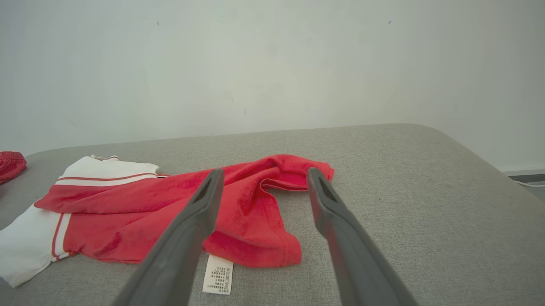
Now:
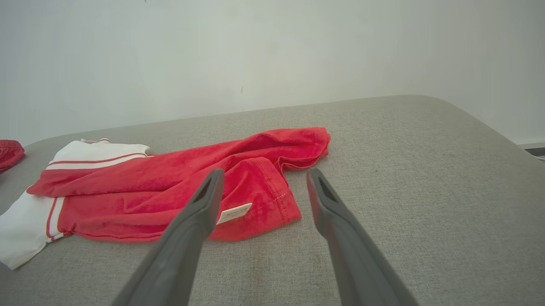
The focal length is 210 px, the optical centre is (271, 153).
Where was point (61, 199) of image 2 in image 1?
[68, 215]
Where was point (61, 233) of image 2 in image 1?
[66, 253]
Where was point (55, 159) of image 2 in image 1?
[65, 174]
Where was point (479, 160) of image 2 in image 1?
[473, 190]
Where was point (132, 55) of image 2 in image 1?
[141, 74]
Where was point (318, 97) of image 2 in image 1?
[318, 121]
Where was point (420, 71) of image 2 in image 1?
[414, 101]
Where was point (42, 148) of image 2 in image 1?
[42, 162]
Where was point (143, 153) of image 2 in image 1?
[154, 173]
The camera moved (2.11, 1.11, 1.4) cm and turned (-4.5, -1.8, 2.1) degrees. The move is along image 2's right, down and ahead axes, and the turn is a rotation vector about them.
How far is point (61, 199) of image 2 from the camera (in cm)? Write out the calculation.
In image 1: (68, 215)
Lens distortion: too large to triangulate
Estimated depth ~ 25.6 cm
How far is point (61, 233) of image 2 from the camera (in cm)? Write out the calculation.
In image 1: (66, 253)
Lens distortion: too large to triangulate
Estimated depth ~ 22.1 cm
